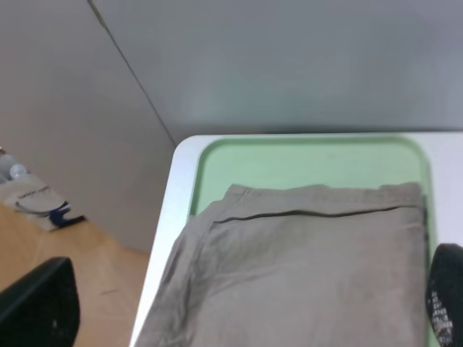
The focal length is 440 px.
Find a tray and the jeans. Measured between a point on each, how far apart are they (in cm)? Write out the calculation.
Tray: at (310, 159), depth ~ 51.7 cm
Jeans: at (304, 267), depth ~ 44.5 cm
Gap across the image ~ 11.3 cm
Depth gap = 51.7 - 44.5 = 7.2 cm
Distance = sqrt(gap across the image**2 + depth gap**2) = sqrt(11.3**2 + 7.2**2) = 13.4 cm
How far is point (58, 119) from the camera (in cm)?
64.1
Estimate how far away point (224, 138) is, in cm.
54.8
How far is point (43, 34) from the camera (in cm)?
46.8
